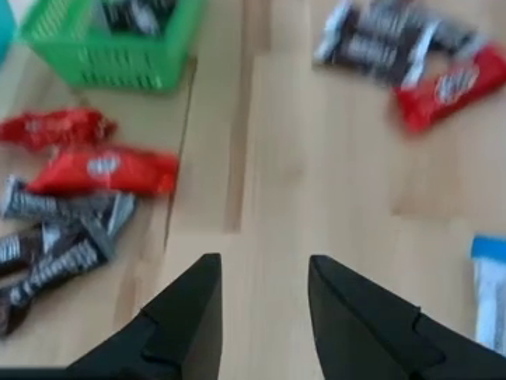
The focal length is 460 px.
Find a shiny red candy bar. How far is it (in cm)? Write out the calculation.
Pixel: (478, 76)
Edges: (448, 70), (465, 106)
Apparent size = sqrt((465 - 448)^2 + (106 - 70)^2) = 40 px
Physical size: about 2.7 cm
Depth = focal length * physical size / apparent size = 460 * 2.7 / 40 = 31.1 cm
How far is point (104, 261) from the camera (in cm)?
26.5
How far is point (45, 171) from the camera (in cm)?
28.7
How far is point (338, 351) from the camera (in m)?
0.085
